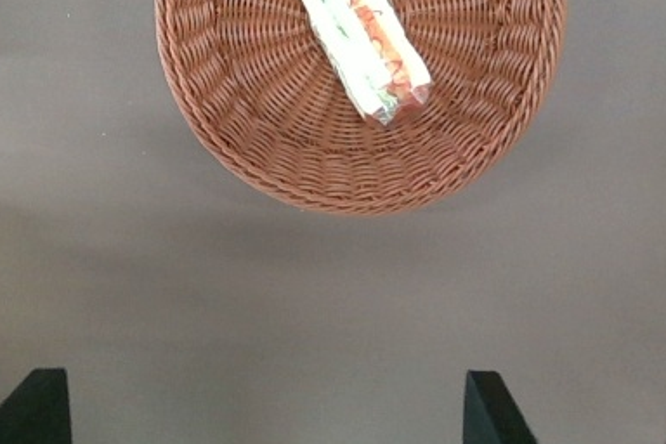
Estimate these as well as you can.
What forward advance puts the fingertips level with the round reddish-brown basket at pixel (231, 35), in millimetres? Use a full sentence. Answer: The axial distance from the jaws to the round reddish-brown basket at pixel (231, 35) is 384 mm.
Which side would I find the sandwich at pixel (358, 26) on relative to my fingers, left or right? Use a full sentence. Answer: With the gripper as reference, the sandwich at pixel (358, 26) sits to the right.
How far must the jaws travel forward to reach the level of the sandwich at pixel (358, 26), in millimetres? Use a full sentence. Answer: In the gripper's forward direction, the gap from the tips to the sandwich at pixel (358, 26) measures 299 mm.
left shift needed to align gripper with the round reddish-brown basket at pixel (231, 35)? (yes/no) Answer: Yes.
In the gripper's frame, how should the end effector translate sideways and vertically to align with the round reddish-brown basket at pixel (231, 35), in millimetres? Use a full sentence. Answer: In gripper coordinates, pointing the fingers straight at the round reddish-brown basket at pixel (231, 35) calls for a shift of 56 mm left and 92 mm up.
